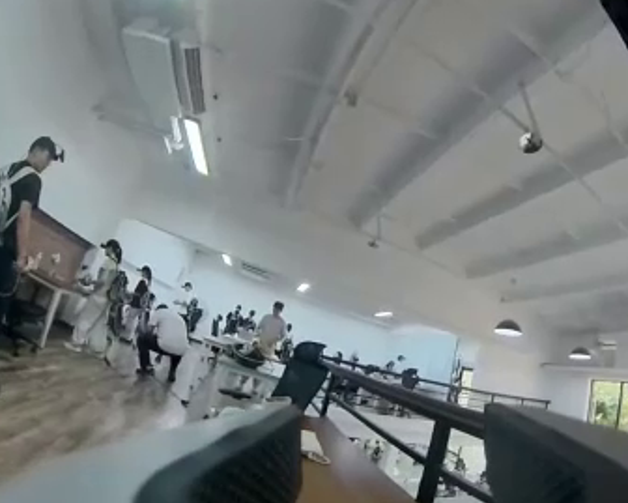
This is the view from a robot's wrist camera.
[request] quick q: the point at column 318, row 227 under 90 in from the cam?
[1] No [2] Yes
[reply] [1]
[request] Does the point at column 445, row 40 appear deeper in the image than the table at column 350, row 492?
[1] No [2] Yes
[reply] [2]
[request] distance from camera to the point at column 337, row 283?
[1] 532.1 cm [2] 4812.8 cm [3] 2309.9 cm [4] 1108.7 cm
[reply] [1]
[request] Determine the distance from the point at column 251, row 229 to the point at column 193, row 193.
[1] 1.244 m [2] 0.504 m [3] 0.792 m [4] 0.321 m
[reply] [1]
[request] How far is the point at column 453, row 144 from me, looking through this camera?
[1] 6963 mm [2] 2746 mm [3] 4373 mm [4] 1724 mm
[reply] [2]
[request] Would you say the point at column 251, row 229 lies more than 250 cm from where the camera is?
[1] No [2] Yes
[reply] [2]
